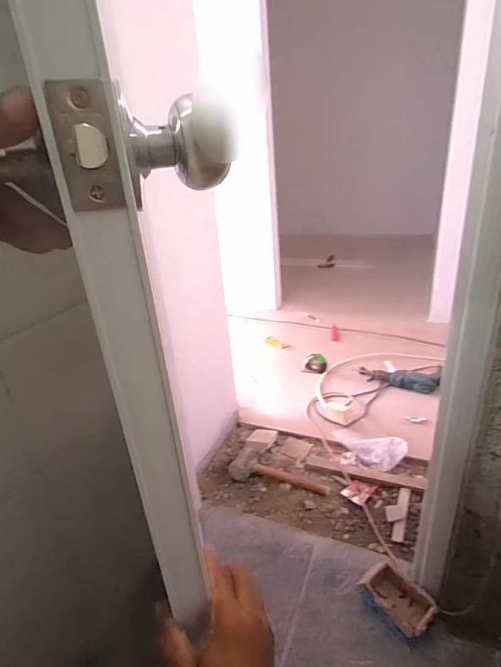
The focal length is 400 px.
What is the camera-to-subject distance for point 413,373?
1.56 meters

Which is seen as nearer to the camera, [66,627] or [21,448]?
[21,448]

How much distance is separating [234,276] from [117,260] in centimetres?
224.7

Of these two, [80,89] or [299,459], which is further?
[299,459]

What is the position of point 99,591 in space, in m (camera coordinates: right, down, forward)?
(-0.310, 0.530, 0.808)

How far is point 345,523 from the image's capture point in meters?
1.10

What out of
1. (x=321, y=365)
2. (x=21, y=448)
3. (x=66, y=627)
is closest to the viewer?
(x=21, y=448)

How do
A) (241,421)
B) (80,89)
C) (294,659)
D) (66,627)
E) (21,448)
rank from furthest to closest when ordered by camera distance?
(241,421) → (294,659) → (66,627) → (21,448) → (80,89)

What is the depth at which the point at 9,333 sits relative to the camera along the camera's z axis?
0.61 meters

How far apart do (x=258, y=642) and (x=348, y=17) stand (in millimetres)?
2881

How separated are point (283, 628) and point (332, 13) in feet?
9.55

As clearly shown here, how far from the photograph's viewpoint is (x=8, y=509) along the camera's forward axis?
67.1 cm

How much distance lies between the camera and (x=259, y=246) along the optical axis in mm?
2329

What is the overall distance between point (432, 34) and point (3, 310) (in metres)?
2.42

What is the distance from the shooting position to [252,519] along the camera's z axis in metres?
1.14

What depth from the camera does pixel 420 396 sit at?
5.128 ft

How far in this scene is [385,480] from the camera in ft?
4.09

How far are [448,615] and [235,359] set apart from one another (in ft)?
4.10

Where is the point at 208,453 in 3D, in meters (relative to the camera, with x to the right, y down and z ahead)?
(-0.136, 0.390, 1.285)

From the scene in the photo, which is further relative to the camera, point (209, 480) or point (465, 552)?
point (209, 480)

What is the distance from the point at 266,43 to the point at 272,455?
180.0 cm

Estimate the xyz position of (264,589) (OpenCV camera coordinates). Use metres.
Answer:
(0.034, 0.614, 0.941)

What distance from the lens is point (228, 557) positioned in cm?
104.0
